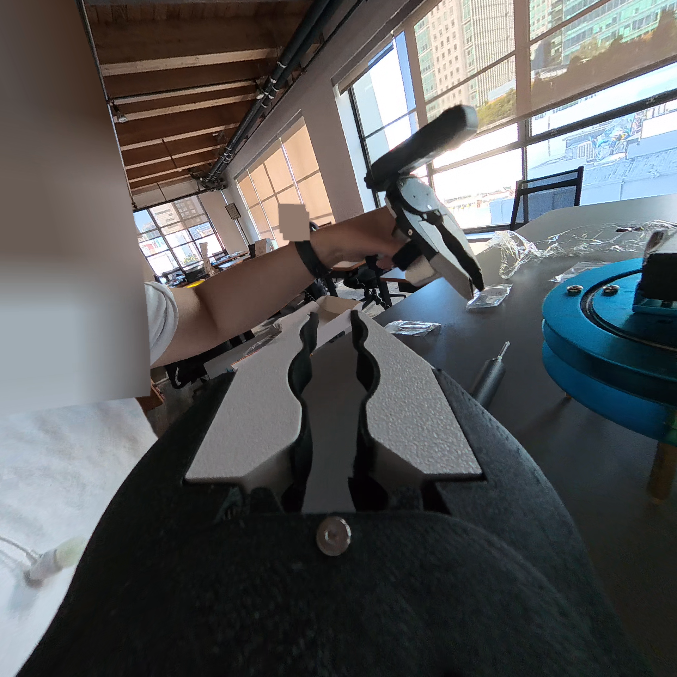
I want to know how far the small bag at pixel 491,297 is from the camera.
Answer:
approximately 0.33 metres
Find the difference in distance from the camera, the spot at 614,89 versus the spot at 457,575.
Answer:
approximately 2.31 metres
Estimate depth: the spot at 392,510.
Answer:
approximately 0.06 metres
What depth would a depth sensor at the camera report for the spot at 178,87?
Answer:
approximately 3.70 metres
